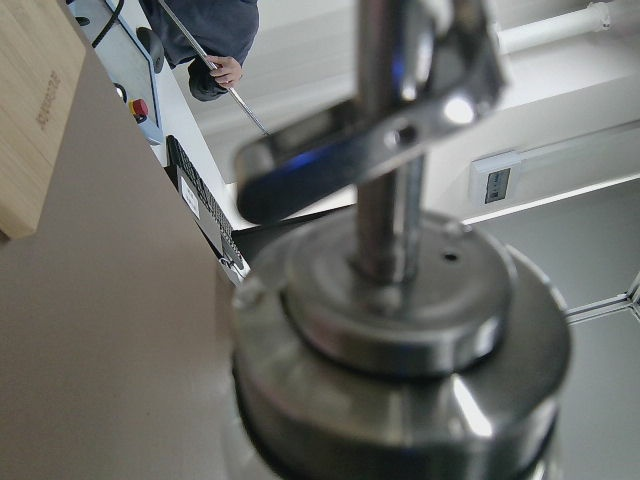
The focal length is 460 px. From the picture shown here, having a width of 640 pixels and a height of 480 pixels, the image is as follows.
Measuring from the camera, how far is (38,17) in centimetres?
37.3

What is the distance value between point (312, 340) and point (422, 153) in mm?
60

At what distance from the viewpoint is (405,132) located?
0.11m

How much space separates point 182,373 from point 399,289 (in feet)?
1.46

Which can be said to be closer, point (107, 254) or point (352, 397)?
point (352, 397)

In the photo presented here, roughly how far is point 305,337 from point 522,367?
6.1 centimetres

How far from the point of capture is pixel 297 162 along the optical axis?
11.1cm

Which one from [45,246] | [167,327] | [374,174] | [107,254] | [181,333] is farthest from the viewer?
[181,333]

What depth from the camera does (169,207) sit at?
2.043ft

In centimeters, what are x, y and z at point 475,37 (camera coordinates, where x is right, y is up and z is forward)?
(3.9, 5.1, 11.6)

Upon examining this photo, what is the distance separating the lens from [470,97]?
0.11 meters

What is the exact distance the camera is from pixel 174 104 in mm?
1176

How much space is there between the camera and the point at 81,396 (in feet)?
1.08

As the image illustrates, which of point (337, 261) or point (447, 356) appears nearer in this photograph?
point (447, 356)

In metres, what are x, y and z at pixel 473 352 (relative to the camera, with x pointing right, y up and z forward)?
(0.041, -0.031, 0.124)

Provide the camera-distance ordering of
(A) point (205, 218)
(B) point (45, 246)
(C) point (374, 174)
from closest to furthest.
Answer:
(C) point (374, 174), (B) point (45, 246), (A) point (205, 218)

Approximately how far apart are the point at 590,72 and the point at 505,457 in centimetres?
271.7

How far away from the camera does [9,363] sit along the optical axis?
26.8cm

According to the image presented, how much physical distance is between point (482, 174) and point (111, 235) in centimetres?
241.3

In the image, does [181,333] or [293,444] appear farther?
[181,333]

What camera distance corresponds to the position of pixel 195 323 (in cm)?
60.3

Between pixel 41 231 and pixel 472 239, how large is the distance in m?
0.31

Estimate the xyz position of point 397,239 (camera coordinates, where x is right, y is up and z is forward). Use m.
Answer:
(0.021, 0.000, 0.129)
